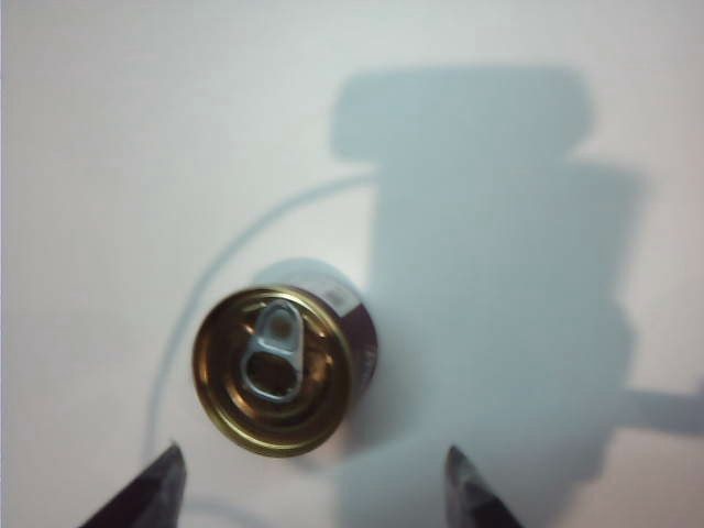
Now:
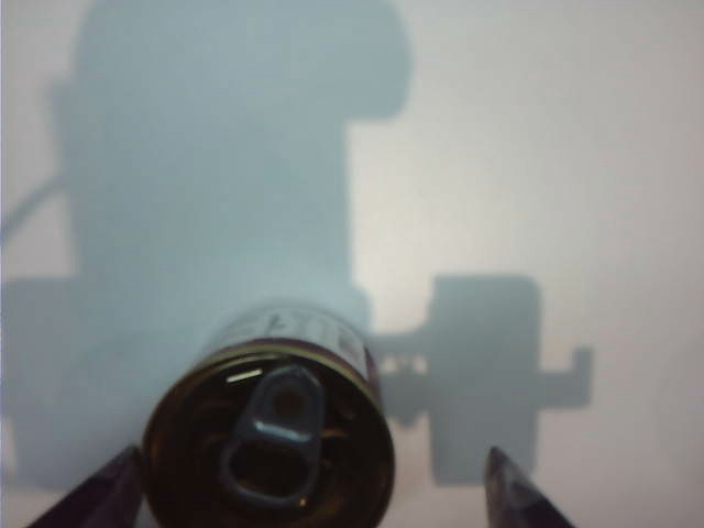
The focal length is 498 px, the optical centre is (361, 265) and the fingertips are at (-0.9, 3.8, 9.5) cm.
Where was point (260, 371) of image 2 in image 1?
[263, 304]
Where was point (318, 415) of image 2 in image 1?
[299, 338]
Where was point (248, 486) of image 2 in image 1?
[258, 386]
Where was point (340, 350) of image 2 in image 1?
[326, 297]
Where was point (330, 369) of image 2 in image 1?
[306, 305]
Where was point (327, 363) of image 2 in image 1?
[306, 302]
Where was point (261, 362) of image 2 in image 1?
[264, 298]
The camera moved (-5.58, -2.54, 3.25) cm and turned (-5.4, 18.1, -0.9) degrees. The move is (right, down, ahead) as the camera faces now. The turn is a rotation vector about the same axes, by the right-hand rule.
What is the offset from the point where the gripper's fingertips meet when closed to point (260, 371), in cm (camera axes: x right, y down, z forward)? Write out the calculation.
Same point in image 1: (263, 304)
Lens distortion: small
With the camera's turn undone = (263, 304) rotated by (5.4, -18.1, 0.9) degrees = (82, 255)
Disparity in x = 82 - 260 = -178 px
Pixels from centre = 82 - 361 = -279 px
Depth = (focal length · move right - pixels from centre · move ahead) / disparity = (498 · (-5.58) - (-279) · 3.25) / (-178) = (-2778.84 - (-906.75)) / (-178) = -1872.09 / (-178) = 10.5 cm
Right of the camera = (x - centre x) · depth / focal length = (260 - 361) · 10.5 / 498 = -2.1 cm
Down from the camera = (y - centre y) · depth / focal length = (371 - 265) · 10.5 / 498 = 2.2 cm
From the fingertips = (right, down, depth) - fingertips = (-2.1, 2.2, 10.5) - (-0.9, 3.8, 9.5) = (-1.2, -1.6, 1.0) cm
Between the fingers? no
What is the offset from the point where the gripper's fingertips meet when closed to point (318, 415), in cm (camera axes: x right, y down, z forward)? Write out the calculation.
Same point in image 1: (299, 338)
Lens distortion: small
With the camera's turn undone = (299, 338) rotated by (5.4, -18.1, 0.9) degrees = (127, 292)
Disparity in x = 127 - 318 = -191 px
Pixels from centre = 127 - 361 = -234 px
Depth = (focal length · move right - pixels from centre · move ahead) / disparity = (498 · (-5.58) - (-234) · 3.25) / (-191) = (-2778.84 - (-760.5)) / (-191) = -2018.34 / (-191) = 10.6 cm
Right of the camera = (x - centre x) · depth / focal length = (318 - 361) · 10.6 / 498 = -0.9 cm
Down from the camera = (y - centre y) · depth / focal length = (415 - 265) · 10.6 / 498 = 3.2 cm
From the fingertips = (right, down, depth) - fingertips = (-0.9, 3.2, 10.6) - (-0.9, 3.8, 9.5) = (0.0, -0.6, 1.1) cm
Between the fingers? maybe
